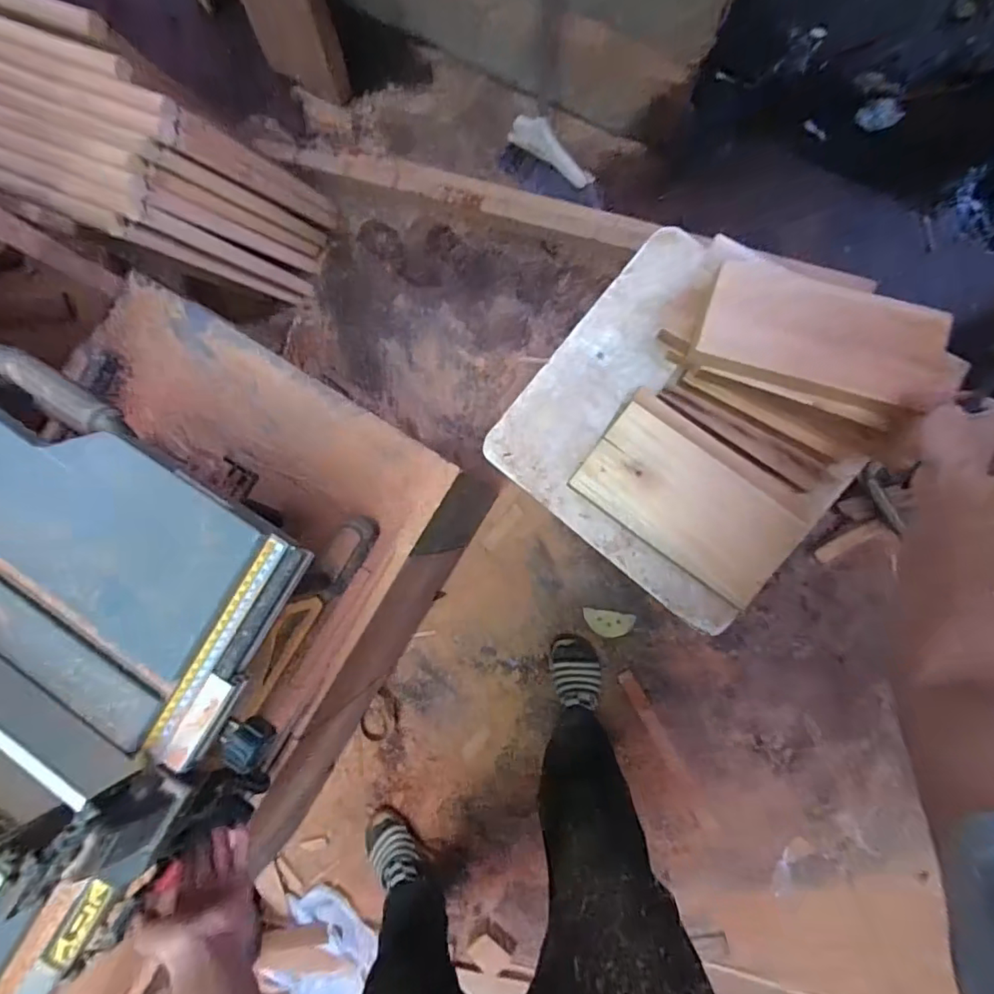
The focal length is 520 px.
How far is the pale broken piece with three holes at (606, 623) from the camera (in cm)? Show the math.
Edges: (582, 614), (635, 623)
Real span ~ 12.9 cm
Span in pixels = sqrt((635 - 582)**2 + (623 - 614)**2) = 54 px
Depth = focal length * real span / span in pixels = 520 * 12.9 / 54 = 124.2 cm
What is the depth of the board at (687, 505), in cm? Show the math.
Edges: (598, 442), (776, 571)
Real span ~ 30.8 cm
Span in pixels = sqrt((776 - 598)**2 + (571 - 442)**2) = 220 px
Depth = focal length * real span / span in pixels = 520 * 30.8 / 220 = 72.8 cm
